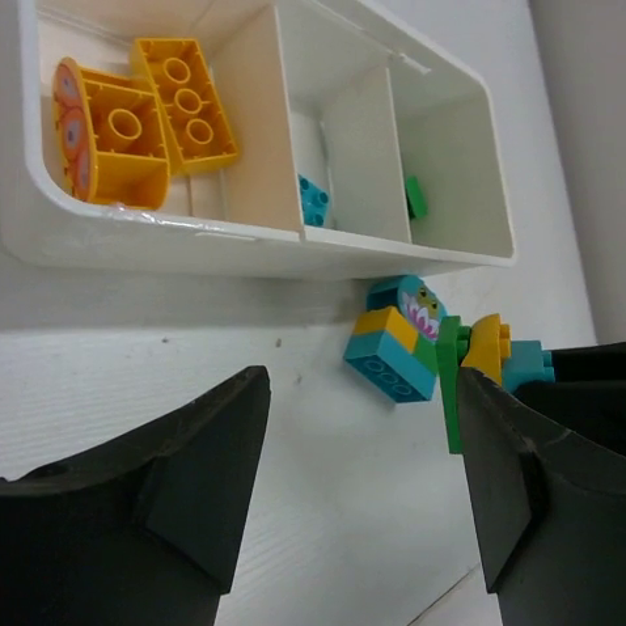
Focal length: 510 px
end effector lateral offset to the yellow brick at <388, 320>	6 mm to the right
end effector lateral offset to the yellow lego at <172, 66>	103 mm to the left
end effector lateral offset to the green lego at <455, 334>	37 mm to the right
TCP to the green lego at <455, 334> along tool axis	63 mm
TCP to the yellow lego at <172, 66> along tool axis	181 mm
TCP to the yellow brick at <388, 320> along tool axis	132 mm
